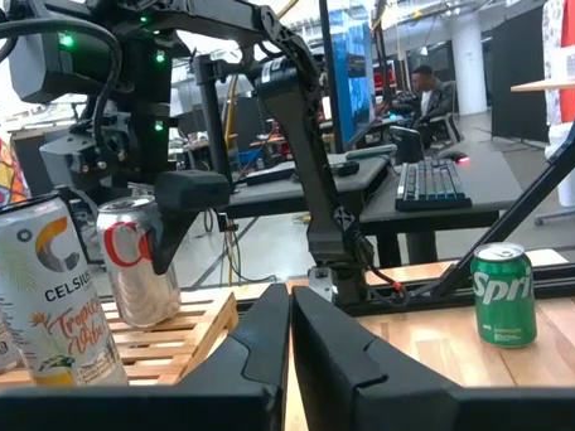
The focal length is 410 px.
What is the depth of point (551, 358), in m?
0.477
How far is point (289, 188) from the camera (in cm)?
110.4
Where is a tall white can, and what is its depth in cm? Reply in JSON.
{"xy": [25, 240], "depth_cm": 23.8}
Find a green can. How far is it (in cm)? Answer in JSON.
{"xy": [502, 265], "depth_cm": 48.0}
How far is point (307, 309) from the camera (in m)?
0.088
